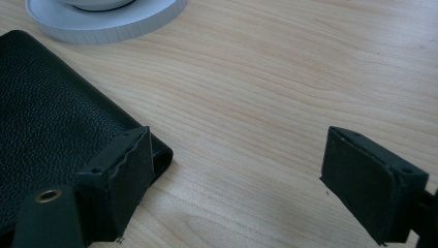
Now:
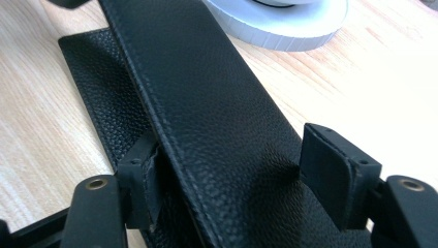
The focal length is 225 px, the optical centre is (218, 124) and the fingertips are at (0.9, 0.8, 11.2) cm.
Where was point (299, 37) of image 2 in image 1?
[131, 22]
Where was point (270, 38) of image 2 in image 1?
[109, 33]
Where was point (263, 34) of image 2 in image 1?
[102, 32]
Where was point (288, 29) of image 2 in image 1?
[124, 20]
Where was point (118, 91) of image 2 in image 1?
out of view
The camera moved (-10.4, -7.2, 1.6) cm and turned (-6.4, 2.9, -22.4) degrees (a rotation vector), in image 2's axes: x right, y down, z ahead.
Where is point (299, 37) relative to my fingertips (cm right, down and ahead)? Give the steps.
Match in image 1: (131, 22)
Lens distortion: small
With the camera's turn undone = (131, 22) rotated by (6.4, -2.9, 22.4) degrees = (166, -42)
Parallax in x = 166 − 299 = -133 px
Pixels from centre = 166 − 218 = -52 px
Depth = (focal length × move right − pixels from centre × move ahead) / parallax = (225 × (-10.4) − (-52) × 1.6) / (-133) = (-2340 − (-83.2)) / (-133) = -2256.8 / (-133) = 17.0 cm
Right of the camera = (x − centre x) × depth / focal length = (299 − 218) × 17.0 / 225 = 6.1 cm
Down from the camera = (y − centre y) × depth / focal length = (37 − 124) × 17.0 / 225 = -6.6 cm
From the fingertips = (right, down, depth) − fingertips = (6.1, -6.6, 17.0) − (0.9, 0.8, 11.2) = (5.2, -7.4, 5.8) cm
Between the fingers? no
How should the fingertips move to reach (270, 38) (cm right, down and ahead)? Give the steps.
Match in image 1: (109, 33)
Lens distortion: small
With the camera's turn undone = (109, 33) rotated by (6.4, -2.9, 22.4) degrees = (140, -41)
Parallax in x = 140 − 270 = -130 px
Pixels from centre = 140 − 218 = -78 px
Depth = (focal length × move right − pixels from centre × move ahead) / parallax = (225 × (-10.4) − (-78) × 1.6) / (-130) = (-2340 − (-124.8)) / (-130) = -2215.2 / (-130) = 17.0 cm
Right of the camera = (x − centre x) × depth / focal length = (270 − 218) × 17.0 / 225 = 3.9 cm
Down from the camera = (y − centre y) × depth / focal length = (38 − 124) × 17.0 / 225 = -6.5 cm
From the fingertips = (right, down, depth) − fingertips = (3.9, -6.5, 17.0) − (0.9, 0.8, 11.2) = (3.0, -7.3, 5.8) cm
Between the fingers? no
